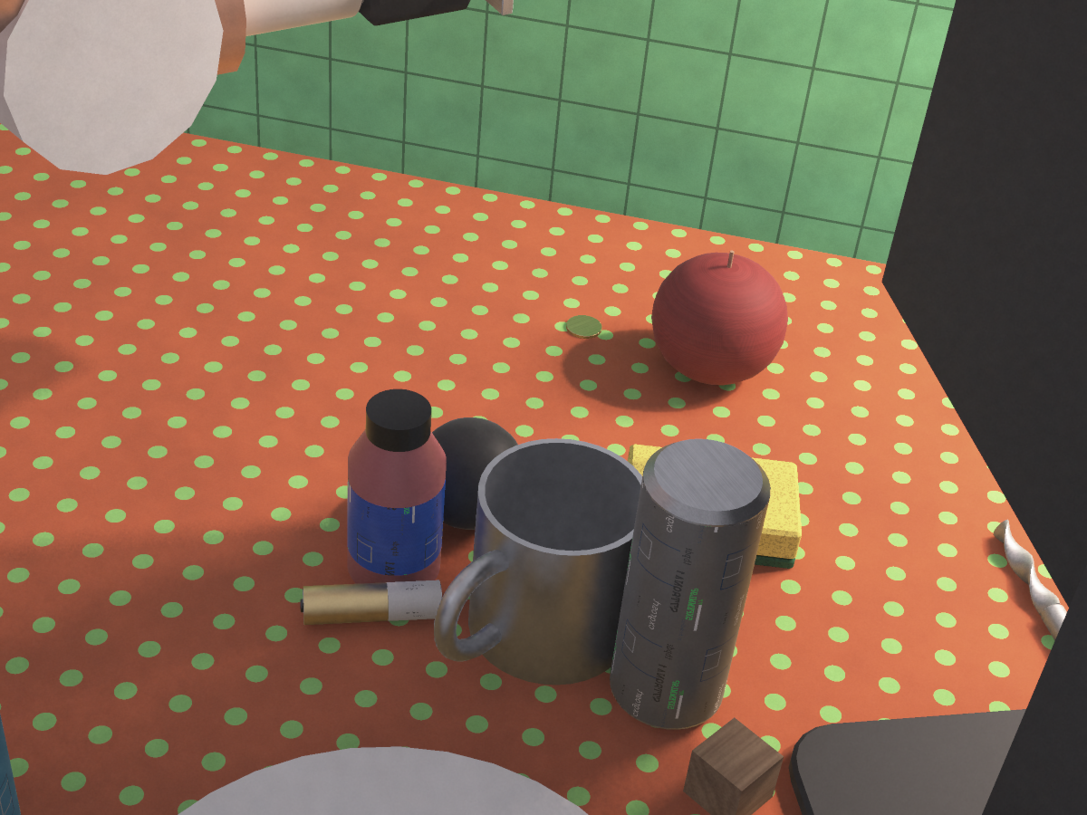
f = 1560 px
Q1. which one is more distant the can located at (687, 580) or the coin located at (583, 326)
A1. coin

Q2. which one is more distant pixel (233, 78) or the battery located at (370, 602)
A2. pixel (233, 78)

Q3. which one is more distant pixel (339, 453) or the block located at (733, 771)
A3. pixel (339, 453)

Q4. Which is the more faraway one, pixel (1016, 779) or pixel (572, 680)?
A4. pixel (572, 680)

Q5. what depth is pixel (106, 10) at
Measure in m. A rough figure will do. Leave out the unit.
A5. 0.59

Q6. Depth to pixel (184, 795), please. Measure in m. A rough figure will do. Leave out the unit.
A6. 0.66

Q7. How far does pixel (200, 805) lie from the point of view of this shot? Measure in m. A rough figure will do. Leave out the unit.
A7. 0.63

